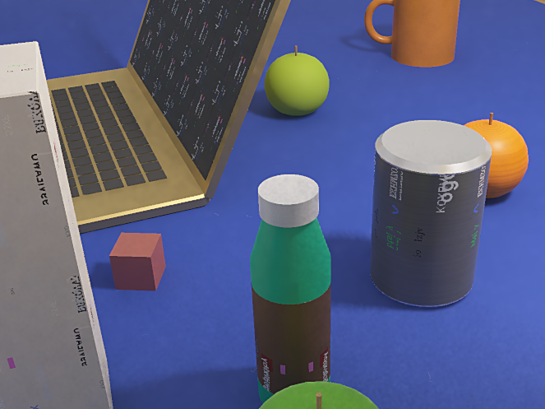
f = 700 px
Find the distance between the bottle at pixel (x=290, y=286) and the mug at pixel (x=420, y=22). Report lengths in inches. Leave out the unit.
23.3
Find the distance between the laptop at pixel (x=172, y=92) and the can at pixel (x=427, y=211). Report lengths in inches. Leave out the unit.
14.3
Find the distance between the point at (x=108, y=374) and the point at (x=417, y=63). Report lengths in inches. Leave out the unit.
23.5
